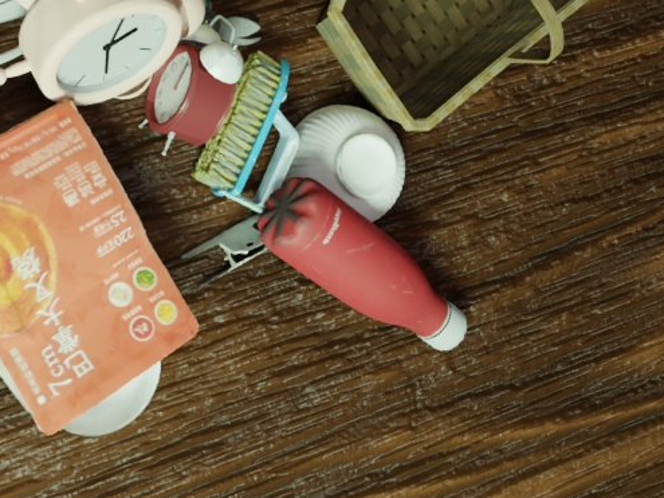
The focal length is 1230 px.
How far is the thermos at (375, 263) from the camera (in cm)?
111.2
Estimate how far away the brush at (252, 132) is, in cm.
111.6
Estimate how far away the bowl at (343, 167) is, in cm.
113.7
